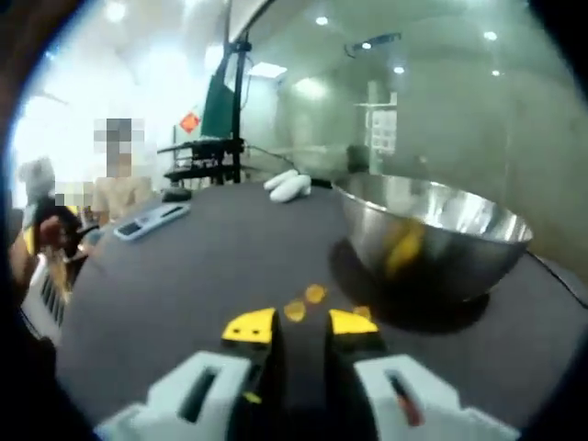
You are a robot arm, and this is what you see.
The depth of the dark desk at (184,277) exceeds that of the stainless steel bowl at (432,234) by 9cm.
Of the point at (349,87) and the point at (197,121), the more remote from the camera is the point at (197,121).
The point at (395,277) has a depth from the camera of 11cm.
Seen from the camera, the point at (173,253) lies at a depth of 20cm.
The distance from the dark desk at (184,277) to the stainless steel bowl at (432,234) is 21cm.
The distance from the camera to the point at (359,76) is 49cm.
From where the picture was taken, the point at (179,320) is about 11cm away.
